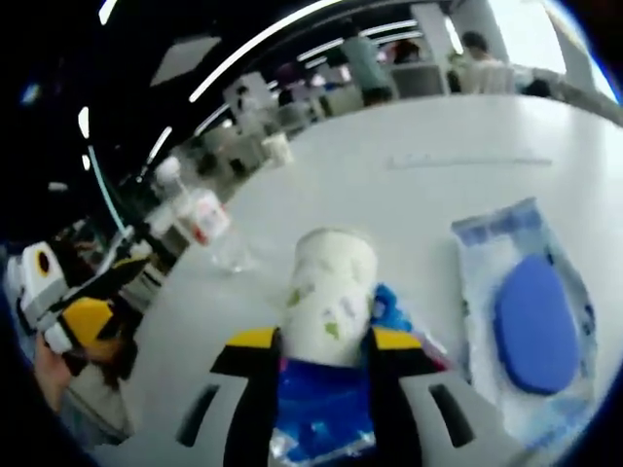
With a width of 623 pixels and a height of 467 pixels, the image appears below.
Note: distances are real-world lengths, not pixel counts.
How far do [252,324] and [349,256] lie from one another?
14.2 centimetres

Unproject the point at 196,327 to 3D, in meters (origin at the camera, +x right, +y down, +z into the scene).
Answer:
(-0.168, 0.122, 0.225)

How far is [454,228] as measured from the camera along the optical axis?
6.13 inches

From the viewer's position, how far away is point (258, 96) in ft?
13.171

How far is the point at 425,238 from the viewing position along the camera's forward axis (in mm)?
181

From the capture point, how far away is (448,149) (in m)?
0.276

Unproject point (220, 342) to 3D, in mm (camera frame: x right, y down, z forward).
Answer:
(-112, 118, 192)

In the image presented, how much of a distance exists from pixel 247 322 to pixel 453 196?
272 mm

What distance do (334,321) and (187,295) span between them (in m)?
0.309

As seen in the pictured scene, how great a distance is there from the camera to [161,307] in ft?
1.001

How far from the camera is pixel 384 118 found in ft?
1.771

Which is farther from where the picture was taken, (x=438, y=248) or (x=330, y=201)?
(x=330, y=201)

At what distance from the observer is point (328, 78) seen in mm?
3696

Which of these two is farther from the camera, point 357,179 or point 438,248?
point 357,179

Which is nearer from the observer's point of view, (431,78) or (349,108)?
(431,78)

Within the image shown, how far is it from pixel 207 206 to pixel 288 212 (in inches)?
5.55

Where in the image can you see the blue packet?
(321, 428)

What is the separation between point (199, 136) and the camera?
4.021m

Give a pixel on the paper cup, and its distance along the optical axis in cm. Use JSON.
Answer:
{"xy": [331, 292], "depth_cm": 10.5}

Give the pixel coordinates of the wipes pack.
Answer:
(531, 336)
